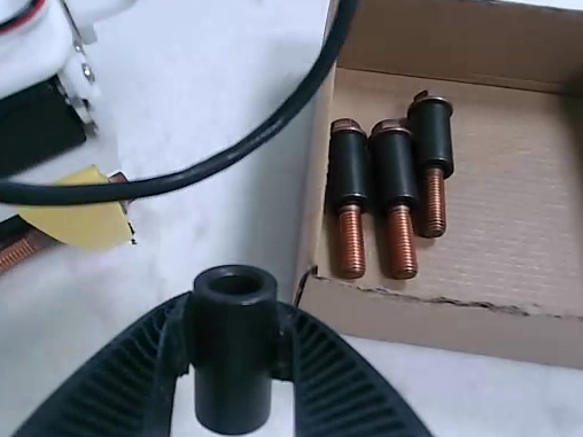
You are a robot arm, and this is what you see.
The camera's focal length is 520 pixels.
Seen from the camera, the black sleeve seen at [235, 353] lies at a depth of 119 millimeters.
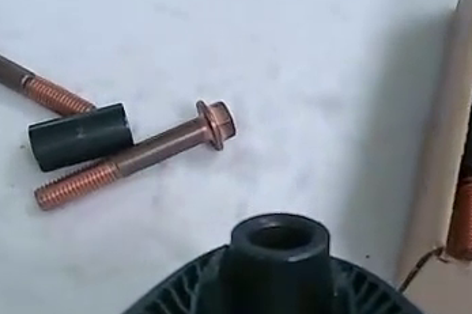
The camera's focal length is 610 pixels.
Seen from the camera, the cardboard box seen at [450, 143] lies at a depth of 192 millimeters.
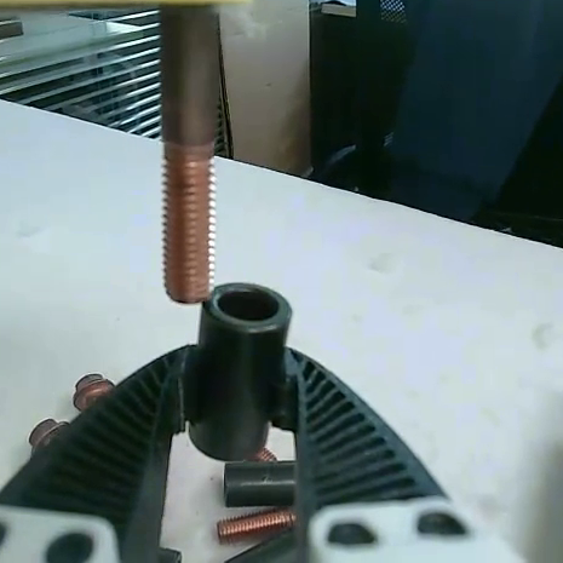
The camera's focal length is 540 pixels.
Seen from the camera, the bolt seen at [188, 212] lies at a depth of 98 millimeters.
